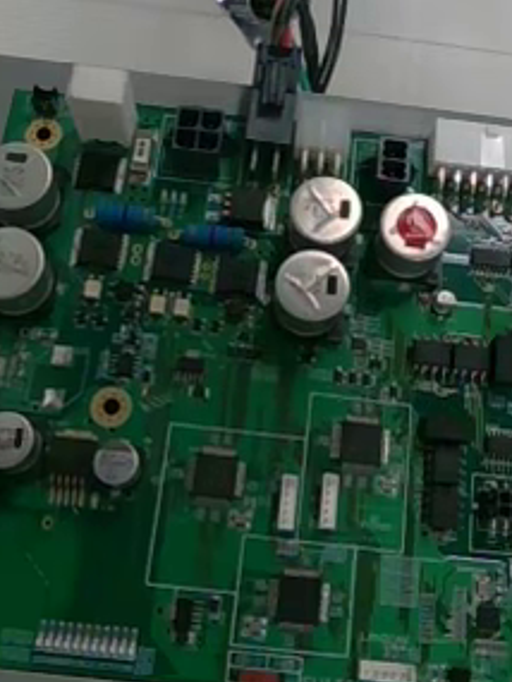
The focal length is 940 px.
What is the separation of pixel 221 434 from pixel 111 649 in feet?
0.173

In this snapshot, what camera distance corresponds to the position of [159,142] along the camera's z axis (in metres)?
0.252

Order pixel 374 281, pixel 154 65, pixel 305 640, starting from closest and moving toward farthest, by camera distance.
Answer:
pixel 305 640 → pixel 374 281 → pixel 154 65

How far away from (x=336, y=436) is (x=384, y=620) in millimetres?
43

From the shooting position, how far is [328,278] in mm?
226

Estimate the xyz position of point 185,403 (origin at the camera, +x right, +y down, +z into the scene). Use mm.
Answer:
(-17, 14, 234)

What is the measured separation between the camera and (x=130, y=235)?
0.804 ft

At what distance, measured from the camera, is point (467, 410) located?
234 mm

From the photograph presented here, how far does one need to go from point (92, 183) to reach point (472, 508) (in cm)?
12.6

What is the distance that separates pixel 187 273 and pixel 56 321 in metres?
0.034

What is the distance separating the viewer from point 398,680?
0.216 metres

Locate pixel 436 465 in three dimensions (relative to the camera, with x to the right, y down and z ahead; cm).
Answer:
(4.3, 2.9, 22.6)

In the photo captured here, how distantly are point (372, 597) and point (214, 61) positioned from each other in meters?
0.273

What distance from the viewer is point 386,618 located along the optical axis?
222mm

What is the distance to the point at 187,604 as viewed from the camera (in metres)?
0.221

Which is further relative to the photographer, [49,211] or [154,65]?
[154,65]

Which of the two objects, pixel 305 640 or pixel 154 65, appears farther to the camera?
pixel 154 65

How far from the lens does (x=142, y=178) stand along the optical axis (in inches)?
9.78

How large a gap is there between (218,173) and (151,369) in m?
0.055

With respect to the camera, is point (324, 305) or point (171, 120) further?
point (171, 120)

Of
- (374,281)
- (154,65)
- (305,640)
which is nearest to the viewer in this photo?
(305,640)

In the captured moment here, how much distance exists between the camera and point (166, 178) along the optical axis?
0.819 ft

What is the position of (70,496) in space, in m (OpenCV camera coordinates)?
(-0.043, 0.035, 0.228)
